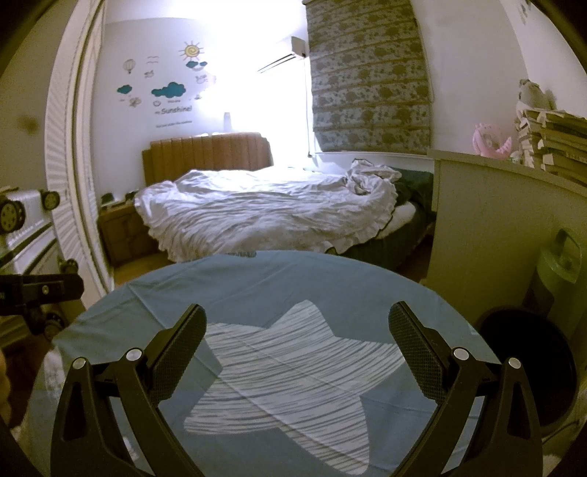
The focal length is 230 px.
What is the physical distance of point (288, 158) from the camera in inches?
106.11

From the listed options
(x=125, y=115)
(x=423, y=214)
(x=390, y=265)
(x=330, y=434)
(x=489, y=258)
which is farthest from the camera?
(x=125, y=115)

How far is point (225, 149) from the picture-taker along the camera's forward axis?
2.441 metres

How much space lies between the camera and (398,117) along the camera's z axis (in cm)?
154.7

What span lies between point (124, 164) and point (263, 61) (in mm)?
2074

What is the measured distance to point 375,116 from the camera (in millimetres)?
1687

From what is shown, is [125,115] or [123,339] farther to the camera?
[125,115]

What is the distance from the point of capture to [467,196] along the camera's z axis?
1.586ft

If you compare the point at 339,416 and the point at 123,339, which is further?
the point at 123,339

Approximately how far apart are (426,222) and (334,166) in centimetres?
117.5

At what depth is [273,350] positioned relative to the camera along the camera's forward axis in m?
0.224

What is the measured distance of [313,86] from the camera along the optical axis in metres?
2.007

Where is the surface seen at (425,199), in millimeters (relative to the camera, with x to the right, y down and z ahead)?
(869, -306, 1326)

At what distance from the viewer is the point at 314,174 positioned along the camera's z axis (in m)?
2.213

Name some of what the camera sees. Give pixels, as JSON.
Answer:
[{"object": "black bin", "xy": [528, 370]}, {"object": "green canister", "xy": [557, 272]}]

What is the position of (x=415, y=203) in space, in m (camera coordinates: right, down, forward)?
(0.781, -0.268, 1.310)

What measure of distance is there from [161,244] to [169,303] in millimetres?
1297

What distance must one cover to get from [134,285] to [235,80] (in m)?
2.958
